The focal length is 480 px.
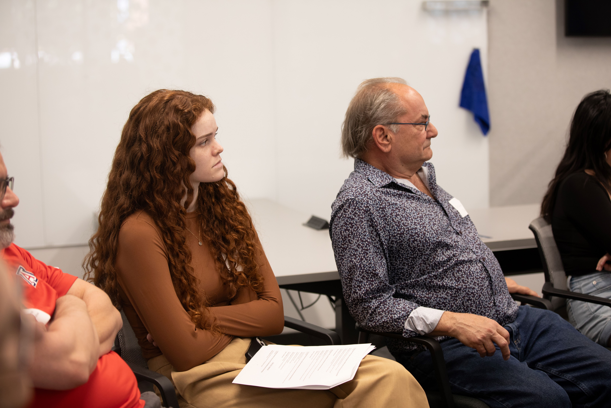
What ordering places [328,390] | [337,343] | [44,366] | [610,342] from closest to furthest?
[44,366] < [328,390] < [337,343] < [610,342]

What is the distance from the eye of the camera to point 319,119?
3709mm

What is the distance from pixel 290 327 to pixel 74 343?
30.9 inches

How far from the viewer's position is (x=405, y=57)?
381 cm

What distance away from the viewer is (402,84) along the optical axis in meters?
1.68

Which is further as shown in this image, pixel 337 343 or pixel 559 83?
pixel 559 83

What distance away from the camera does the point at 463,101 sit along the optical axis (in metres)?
3.89

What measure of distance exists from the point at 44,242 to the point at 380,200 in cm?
262

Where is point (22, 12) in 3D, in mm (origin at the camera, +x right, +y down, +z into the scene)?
(-1764, -1190, 3008)

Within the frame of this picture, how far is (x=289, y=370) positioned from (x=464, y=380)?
53 cm

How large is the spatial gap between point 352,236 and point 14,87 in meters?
2.69

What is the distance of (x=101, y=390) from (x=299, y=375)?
0.42 m

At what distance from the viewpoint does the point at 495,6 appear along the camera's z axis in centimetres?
395

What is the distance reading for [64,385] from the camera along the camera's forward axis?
2.58 ft

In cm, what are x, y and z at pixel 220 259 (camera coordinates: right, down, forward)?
(-25, 16, 139)

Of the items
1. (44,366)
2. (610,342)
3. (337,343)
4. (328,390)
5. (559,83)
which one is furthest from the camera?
(559,83)

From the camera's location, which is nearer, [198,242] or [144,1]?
[198,242]

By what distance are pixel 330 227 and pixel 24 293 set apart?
1207mm

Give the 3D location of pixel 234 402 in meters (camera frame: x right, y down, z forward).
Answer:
(-0.17, 0.47, 1.13)

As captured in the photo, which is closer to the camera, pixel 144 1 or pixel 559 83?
pixel 144 1

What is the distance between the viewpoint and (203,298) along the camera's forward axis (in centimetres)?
129

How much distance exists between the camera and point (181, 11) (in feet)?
10.9

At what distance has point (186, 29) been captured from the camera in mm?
3348
